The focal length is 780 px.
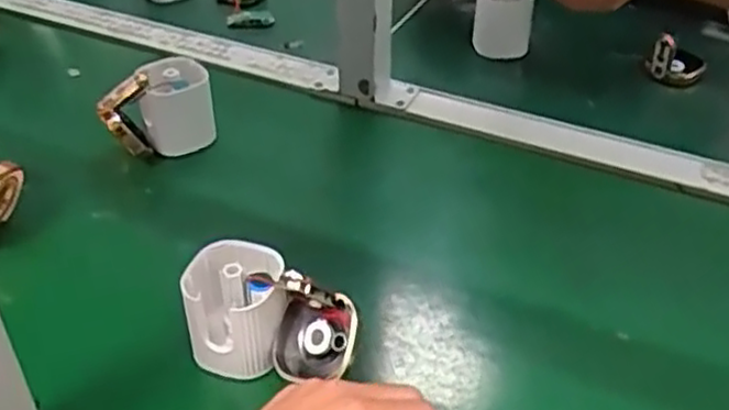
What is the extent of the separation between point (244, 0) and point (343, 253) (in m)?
0.426

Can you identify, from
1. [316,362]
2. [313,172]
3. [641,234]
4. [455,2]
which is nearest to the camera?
[316,362]

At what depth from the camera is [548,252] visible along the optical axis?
0.599 m

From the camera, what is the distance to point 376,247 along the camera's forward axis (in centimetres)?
61.1

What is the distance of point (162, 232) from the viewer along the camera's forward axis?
2.010 ft

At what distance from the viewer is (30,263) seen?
600 mm

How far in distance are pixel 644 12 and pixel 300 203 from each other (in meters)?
0.446

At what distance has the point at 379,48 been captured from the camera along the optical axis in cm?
69.5

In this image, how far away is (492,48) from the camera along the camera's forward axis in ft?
2.602

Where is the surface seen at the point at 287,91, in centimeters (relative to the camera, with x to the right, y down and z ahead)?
(-7.5, -11.0, 75.4)

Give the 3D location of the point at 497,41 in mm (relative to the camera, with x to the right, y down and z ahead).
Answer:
(137, -169, 787)

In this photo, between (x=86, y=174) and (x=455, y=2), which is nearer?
(x=86, y=174)

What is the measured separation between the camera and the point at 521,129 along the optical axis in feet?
2.281

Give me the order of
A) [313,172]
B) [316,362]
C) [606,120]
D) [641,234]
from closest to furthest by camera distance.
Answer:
[316,362] < [641,234] < [313,172] < [606,120]

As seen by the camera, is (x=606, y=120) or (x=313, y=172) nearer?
(x=313, y=172)

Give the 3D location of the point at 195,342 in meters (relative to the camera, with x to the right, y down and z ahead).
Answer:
(-0.101, 0.082, 0.474)

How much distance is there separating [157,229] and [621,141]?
0.400 m

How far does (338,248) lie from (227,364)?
0.161 m

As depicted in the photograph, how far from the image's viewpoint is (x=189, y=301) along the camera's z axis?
0.457 metres

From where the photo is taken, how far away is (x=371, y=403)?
391 millimetres

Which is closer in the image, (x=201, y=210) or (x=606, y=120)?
(x=201, y=210)

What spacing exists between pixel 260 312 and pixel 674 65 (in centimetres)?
50.5

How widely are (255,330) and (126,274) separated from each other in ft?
0.612
